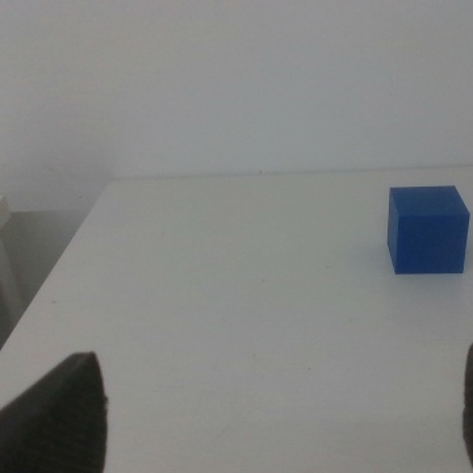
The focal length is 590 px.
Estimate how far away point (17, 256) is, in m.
0.711
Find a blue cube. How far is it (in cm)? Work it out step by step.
Position in the image: (430, 214)
Edge pixels: (428, 187), (429, 273)
Apparent size = √((429 - 428)² + (273 - 187)²) = 86 px
Real size ≈ 6.8 cm
Distance from the camera = focal length × real size / apparent size = 590 × 6.8 / 86 = 46.7 cm
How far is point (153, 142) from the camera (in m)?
0.636
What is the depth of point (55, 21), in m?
0.579
